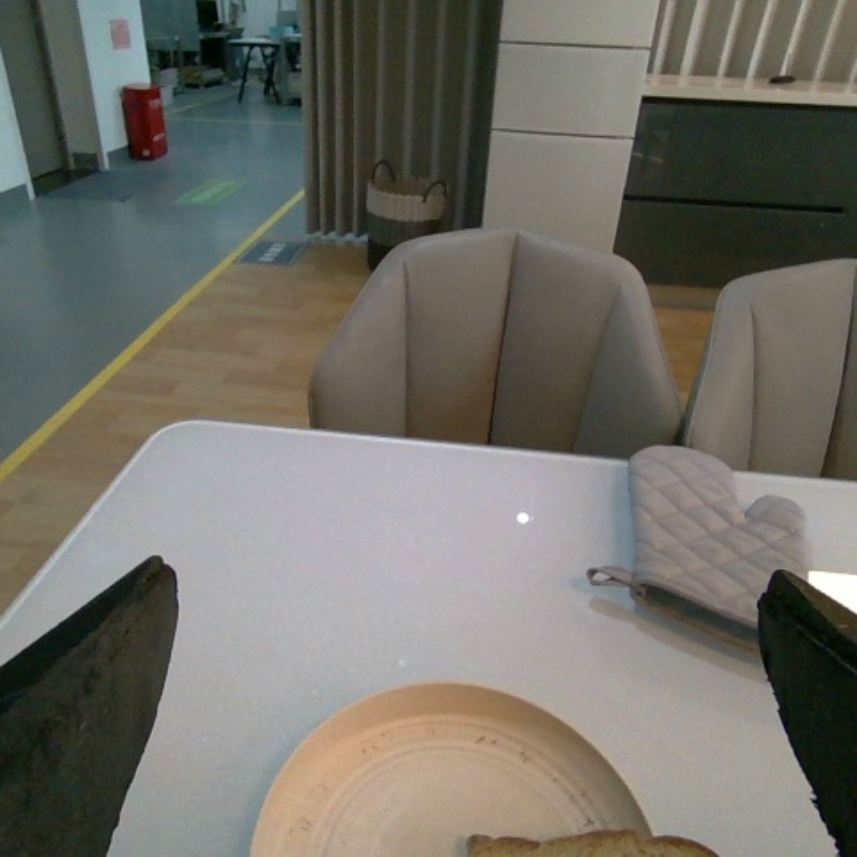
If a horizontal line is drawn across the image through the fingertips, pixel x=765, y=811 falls below it.
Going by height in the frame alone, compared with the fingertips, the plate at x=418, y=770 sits lower.
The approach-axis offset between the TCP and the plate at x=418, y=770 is 20.5 centimeters.
